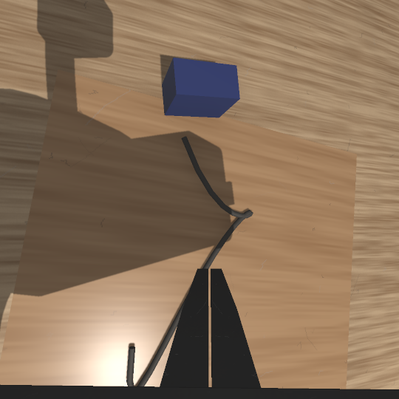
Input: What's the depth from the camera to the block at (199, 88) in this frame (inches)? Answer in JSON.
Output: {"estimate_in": 6.2}
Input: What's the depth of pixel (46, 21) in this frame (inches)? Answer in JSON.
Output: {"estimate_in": 6.4}
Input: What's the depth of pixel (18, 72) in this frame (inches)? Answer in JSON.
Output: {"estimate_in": 6.1}
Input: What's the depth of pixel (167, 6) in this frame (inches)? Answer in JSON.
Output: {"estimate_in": 7.5}
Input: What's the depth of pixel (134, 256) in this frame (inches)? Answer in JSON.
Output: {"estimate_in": 6.7}
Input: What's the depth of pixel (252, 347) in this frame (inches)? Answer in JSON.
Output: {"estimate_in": 7.6}
